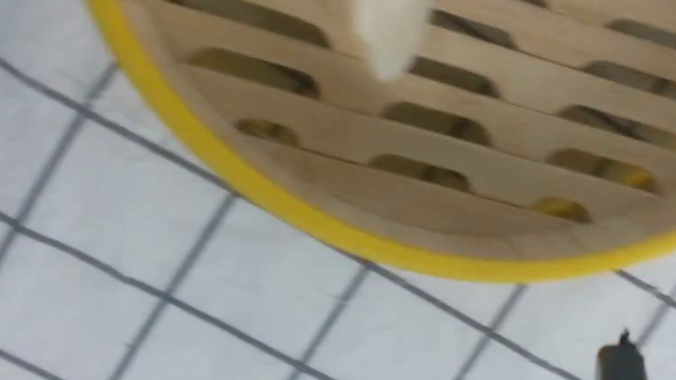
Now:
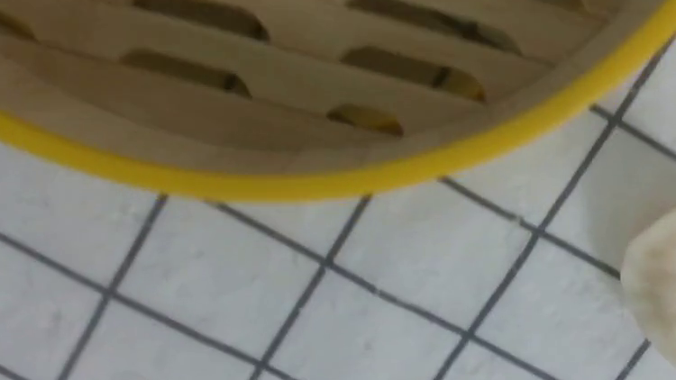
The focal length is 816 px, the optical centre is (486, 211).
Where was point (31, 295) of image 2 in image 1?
[225, 370]
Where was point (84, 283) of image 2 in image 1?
[279, 357]
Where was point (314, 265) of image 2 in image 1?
[479, 335]
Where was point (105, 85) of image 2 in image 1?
[356, 185]
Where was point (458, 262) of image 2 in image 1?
[605, 328]
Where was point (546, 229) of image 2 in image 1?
out of view
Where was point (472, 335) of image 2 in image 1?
out of view
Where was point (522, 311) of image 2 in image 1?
[656, 369]
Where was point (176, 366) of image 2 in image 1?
out of view
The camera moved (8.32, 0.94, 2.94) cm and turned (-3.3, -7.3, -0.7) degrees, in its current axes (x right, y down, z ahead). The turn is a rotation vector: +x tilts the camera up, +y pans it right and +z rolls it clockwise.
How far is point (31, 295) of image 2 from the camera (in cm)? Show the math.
In image 1: (225, 370)
Lens distortion: small
Corrected for the turn = (225, 370) rotated by (3.3, 7.3, 0.7) degrees = (336, 315)
Parallax in x = 336 - 31 = 305 px
Pixels from centre = 336 - 486 = -150 px
Depth = (focal length · move right - pixels from centre · move ahead) / parallax = (816 · 8.32 - (-150) · 2.94) / 305 = (6789.12 - (-441)) / 305 = 7230.12 / 305 = 23.7 cm
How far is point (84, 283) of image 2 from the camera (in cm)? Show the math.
In image 1: (279, 357)
Lens distortion: small
Corrected for the turn = (279, 357) rotated by (3.3, 7.3, 0.7) degrees = (387, 304)
Parallax in x = 387 - 84 = 303 px
Pixels from centre = 387 - 486 = -99 px
Depth = (focal length · move right - pixels from centre · move ahead) / parallax = (816 · 8.32 - (-99) · 2.94) / 303 = (6789.12 - (-291.06)) / 303 = 7080.18 / 303 = 23.4 cm
